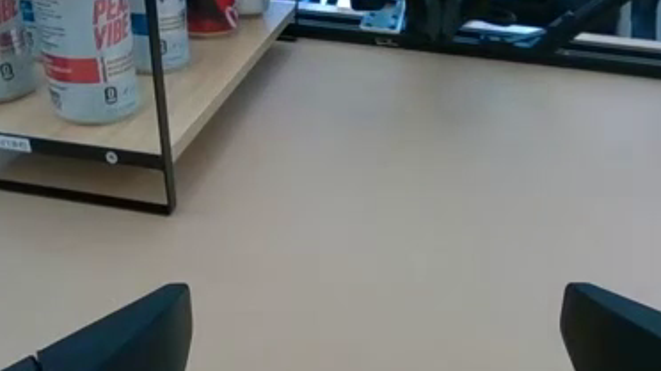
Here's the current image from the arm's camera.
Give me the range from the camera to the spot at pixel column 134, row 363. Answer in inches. 3.2 inches
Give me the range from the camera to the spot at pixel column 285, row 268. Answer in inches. 13.9 inches
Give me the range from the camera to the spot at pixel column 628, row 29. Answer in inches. 30.6 inches
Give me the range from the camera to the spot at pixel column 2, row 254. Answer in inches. 13.6 inches
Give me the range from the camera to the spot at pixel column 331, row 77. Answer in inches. 25.7 inches
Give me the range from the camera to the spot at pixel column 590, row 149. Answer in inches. 21.2 inches
